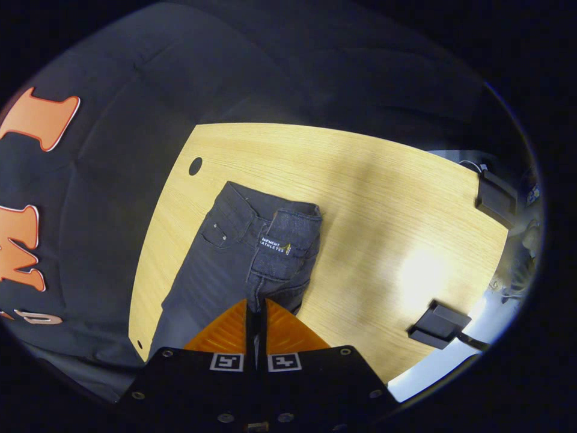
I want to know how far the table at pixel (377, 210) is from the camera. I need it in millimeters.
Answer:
225 millimeters.
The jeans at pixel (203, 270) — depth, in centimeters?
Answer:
Around 32.6 centimeters.
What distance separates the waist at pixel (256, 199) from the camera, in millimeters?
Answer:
It's roughly 307 millimeters from the lens.
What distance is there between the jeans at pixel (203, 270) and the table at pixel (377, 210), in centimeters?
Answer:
Just about 31.9 centimeters.
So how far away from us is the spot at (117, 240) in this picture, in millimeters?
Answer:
Its depth is about 387 millimeters.
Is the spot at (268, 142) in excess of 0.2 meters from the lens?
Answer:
yes
